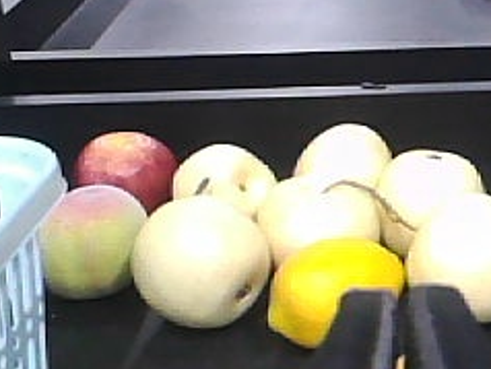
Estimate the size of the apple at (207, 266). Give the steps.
Physical size ≈ 8.3 cm
Edges: (145, 225), (255, 298)
Apparent size = √((255 − 145)² + (298 − 225)²) = 132 px
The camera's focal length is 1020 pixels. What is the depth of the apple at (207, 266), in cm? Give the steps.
Depth = focal length × physical size / apparent size = 1020 × 8.3 / 132 = 64.1 cm
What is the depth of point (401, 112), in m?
0.861
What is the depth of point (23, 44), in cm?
114.2
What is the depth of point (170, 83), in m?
0.957
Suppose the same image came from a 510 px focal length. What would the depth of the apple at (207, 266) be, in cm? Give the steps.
Depth = focal length × physical size / apparent size = 510 × 8.3 / 132 = 32.1 cm
